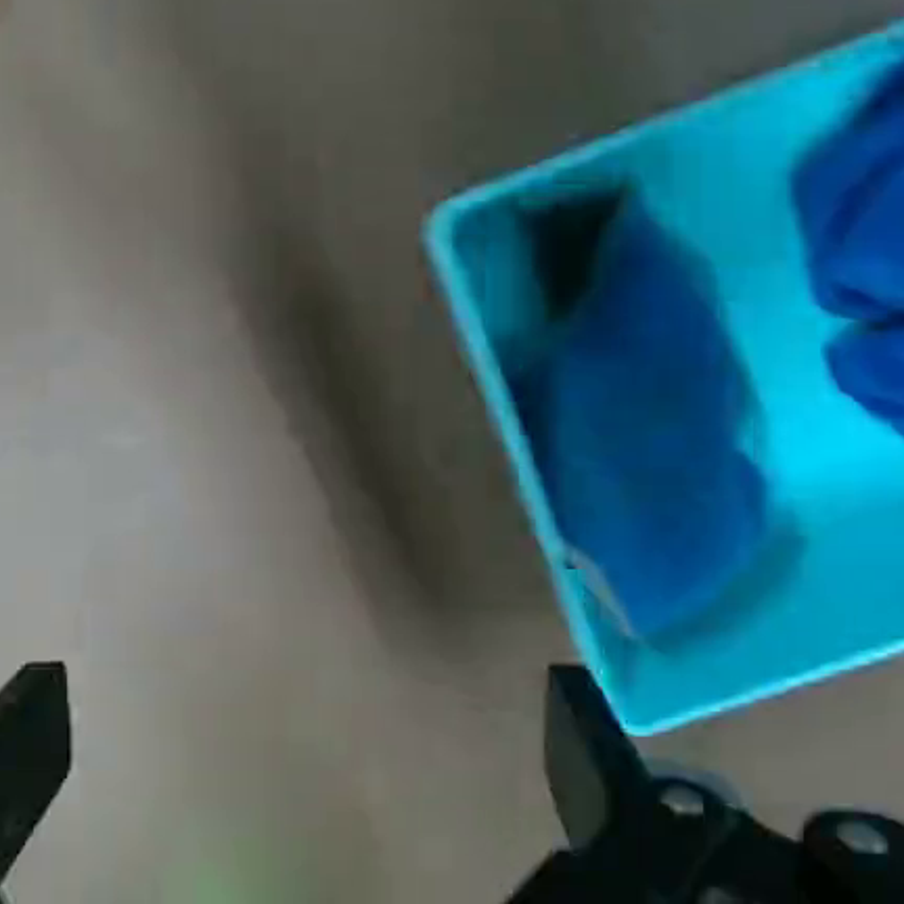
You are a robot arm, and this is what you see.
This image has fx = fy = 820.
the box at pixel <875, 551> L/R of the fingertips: right
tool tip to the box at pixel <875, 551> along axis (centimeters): 23.5
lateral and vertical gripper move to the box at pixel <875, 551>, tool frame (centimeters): 25.7 to the right; 4.6 down
